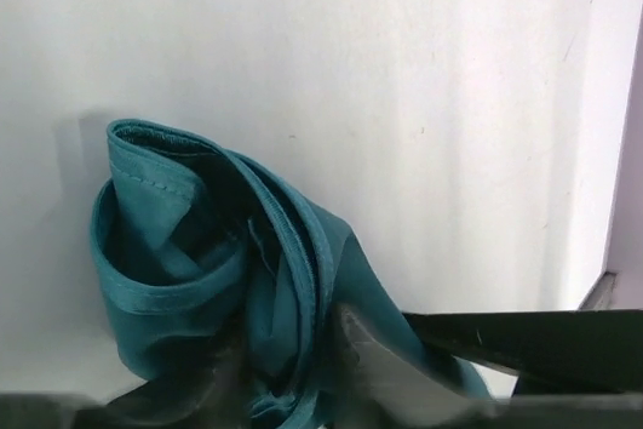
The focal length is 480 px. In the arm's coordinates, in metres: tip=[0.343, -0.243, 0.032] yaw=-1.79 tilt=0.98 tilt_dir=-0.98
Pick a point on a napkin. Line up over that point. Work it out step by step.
Napkin: at (179, 273)
Spot straight below the gripper: (233, 291)
Offset right in the image ≈ -0.036 m
Offset up in the image ≈ 0.019 m
Image right, in the arm's axes = (cos(yaw), sin(yaw)) = (cos(-1.79), sin(-1.79)) = (-0.217, -0.976)
Image up, in the arm's axes = (-sin(yaw), cos(yaw)) = (0.976, -0.217)
Move = offset right × image right + offset up × image up = -0.036 × (-0.217, -0.976) + 0.019 × (0.976, -0.217) = (0.026, 0.031) m
Target = tip + move = (0.343, -0.243) + (0.026, 0.031) = (0.369, -0.212) m
Distance to move = √(0.026² + 0.031²) = 0.040 m
Lined up to begin with (within 0.02 m)? 0.040 ≥ 0.02, so no
